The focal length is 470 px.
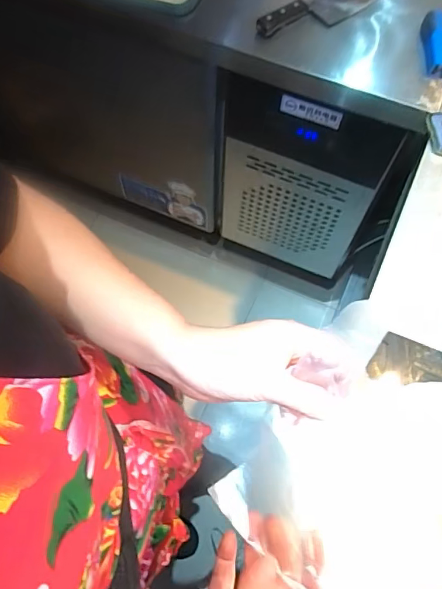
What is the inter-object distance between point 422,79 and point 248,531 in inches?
29.46

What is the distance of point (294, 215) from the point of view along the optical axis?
1143mm

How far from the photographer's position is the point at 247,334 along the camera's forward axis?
32.8 cm

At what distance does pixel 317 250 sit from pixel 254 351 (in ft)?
3.04

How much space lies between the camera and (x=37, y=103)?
1154 mm

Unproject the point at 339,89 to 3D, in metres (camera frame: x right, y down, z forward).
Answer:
(0.195, -0.339, 0.783)

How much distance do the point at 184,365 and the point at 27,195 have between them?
0.19m

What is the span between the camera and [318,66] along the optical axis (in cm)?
77.1

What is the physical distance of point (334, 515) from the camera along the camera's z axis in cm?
50.8

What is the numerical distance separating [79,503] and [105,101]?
1.04 m

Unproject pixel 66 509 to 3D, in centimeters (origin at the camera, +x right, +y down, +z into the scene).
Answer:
(-7.6, 10.5, 22.7)

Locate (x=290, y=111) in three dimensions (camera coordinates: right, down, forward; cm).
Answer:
(12.7, -33.7, 86.9)

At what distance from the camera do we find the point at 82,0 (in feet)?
2.83

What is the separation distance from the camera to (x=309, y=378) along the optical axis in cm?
32.5

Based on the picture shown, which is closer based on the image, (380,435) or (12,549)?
(12,549)

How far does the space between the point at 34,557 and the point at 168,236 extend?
1374mm

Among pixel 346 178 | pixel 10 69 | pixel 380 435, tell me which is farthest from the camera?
pixel 10 69

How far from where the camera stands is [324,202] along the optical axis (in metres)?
1.05

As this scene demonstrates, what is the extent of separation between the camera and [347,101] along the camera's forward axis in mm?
798

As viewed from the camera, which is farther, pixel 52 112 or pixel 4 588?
pixel 52 112

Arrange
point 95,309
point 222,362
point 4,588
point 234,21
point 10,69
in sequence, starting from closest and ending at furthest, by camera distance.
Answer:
point 4,588, point 222,362, point 95,309, point 234,21, point 10,69

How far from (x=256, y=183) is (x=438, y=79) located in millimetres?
430

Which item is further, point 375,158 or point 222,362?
point 375,158
